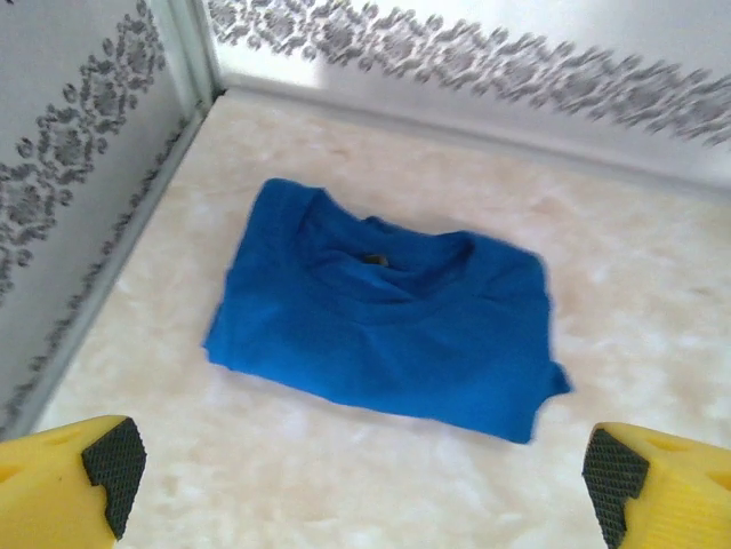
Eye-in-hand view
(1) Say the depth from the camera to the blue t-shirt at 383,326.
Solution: 319 mm.
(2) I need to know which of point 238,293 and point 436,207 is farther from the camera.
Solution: Point 436,207.
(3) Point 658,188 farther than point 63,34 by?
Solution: 135 mm.
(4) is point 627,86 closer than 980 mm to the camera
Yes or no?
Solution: Yes.
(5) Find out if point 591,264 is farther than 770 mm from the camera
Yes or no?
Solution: No.
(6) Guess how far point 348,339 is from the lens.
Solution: 317 mm.
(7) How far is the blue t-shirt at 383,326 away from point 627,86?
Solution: 329 mm.
